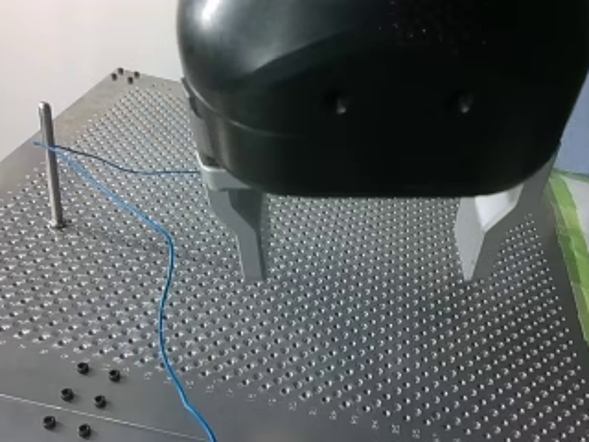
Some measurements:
Q1. Depth to the upright post located at (x=48, y=166), please.
A1. 0.640 metres

Q2. which is nearer, pixel (x=282, y=314) or pixel (x=542, y=247)
A2. Pixel (x=282, y=314)

Q3. What distance separates the upright post located at (x=48, y=166) from pixel (x=282, y=314)?
A3. 0.306 metres

Q4. What depth does the camera see pixel (x=503, y=383) at?
A4. 0.587 metres

Q5. At what distance from the camera does pixel (x=354, y=271) appear?
A5. 0.702 metres

